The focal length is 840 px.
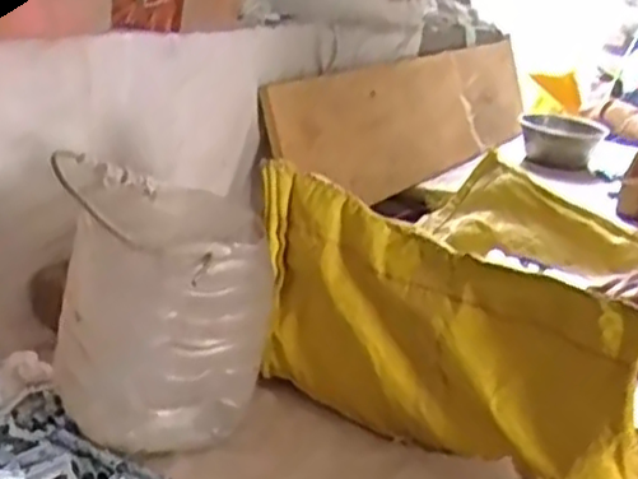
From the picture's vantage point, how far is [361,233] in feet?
2.120

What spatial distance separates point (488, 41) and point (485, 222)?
1.199ft

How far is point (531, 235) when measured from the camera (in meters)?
1.110

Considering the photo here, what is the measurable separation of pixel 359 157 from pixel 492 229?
0.196 meters

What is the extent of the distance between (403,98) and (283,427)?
1.865 ft

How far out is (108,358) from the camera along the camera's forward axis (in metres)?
0.600

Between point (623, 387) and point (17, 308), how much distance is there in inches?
21.40

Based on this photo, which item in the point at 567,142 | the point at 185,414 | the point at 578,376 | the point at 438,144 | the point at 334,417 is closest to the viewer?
the point at 578,376

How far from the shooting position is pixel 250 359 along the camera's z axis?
26.62 inches

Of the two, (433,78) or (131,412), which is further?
(433,78)

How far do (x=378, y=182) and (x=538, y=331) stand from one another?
1.636ft

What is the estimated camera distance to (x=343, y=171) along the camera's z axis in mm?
1027

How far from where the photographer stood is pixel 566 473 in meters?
0.607

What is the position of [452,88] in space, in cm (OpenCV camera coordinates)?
(19.9, -22.4, 124.3)

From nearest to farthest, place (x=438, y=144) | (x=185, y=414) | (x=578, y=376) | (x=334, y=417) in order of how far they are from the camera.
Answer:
(x=578, y=376) < (x=185, y=414) < (x=334, y=417) < (x=438, y=144)

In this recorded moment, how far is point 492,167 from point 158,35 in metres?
0.505

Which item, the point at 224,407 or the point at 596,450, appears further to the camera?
the point at 224,407

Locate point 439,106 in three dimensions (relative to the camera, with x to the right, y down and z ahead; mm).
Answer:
(175, -192, 1207)

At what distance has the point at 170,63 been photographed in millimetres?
817

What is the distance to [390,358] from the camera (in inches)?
25.84

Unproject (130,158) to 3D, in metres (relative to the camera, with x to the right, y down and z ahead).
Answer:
(-0.181, -0.078, 0.812)

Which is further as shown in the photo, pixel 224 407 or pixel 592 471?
pixel 224 407

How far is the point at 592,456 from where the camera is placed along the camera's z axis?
58.5 cm
